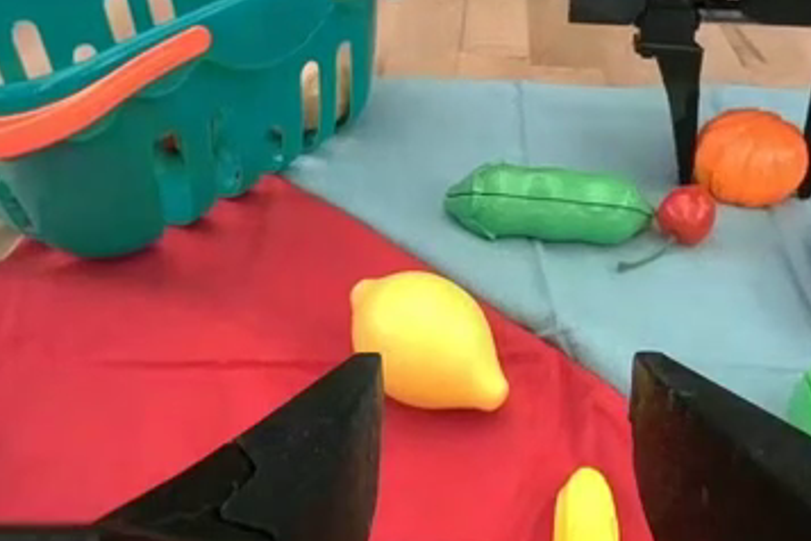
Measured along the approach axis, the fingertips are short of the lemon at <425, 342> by 114mm.
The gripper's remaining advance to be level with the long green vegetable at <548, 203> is 206mm.
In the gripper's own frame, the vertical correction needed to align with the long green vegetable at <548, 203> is 29mm down.
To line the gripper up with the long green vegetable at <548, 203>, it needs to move 34mm to the right.
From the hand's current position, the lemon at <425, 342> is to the left.
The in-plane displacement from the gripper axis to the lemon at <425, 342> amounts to 16mm to the left and 49mm down.
